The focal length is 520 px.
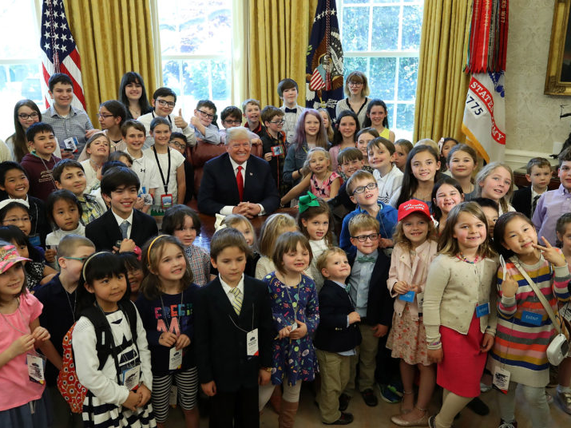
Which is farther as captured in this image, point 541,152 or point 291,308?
point 541,152

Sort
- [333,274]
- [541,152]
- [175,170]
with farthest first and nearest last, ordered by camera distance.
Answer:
[541,152] > [175,170] > [333,274]

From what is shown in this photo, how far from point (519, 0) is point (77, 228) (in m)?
5.42

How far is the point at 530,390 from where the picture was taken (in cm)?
260

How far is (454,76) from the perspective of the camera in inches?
248

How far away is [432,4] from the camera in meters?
6.22

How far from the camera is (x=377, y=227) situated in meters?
2.96

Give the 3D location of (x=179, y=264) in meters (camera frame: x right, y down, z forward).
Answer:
(-0.51, 0.24, 2.47)

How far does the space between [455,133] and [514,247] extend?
162 inches

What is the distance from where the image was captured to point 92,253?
8.43ft

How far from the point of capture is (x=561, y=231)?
2.93m

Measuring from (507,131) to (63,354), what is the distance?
5.70m

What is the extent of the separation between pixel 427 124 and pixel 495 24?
132 centimetres

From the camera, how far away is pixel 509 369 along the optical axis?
8.61 feet

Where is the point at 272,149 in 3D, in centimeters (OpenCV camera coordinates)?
(-12, -60, 482)

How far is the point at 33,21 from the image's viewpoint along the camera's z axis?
6.32 metres

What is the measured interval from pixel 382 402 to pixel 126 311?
5.52 ft

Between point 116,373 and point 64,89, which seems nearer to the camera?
point 116,373

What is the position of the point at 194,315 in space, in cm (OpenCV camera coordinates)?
(-43, 48, 243)

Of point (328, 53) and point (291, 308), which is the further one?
point (328, 53)

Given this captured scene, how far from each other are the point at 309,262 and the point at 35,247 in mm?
1588

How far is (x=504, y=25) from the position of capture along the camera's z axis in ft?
19.3

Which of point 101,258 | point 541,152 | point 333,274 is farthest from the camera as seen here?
point 541,152
